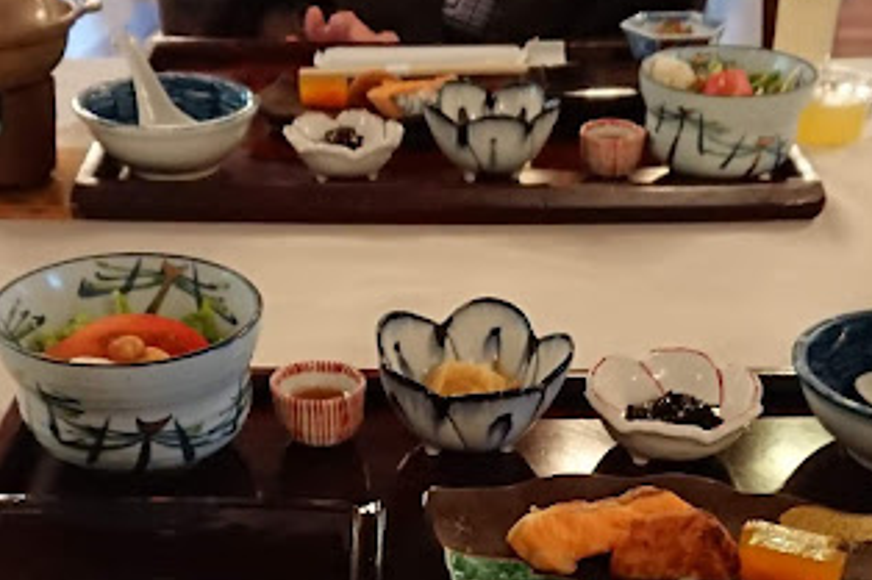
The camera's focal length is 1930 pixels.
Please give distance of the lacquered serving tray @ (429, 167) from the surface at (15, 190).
24.9 cm
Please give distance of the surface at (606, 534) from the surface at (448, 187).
45.3 cm
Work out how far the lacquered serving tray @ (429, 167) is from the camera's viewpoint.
117.9 cm
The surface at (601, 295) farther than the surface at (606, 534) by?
30.5 cm
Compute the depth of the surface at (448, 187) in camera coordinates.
113.6 cm
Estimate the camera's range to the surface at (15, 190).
115.5 cm
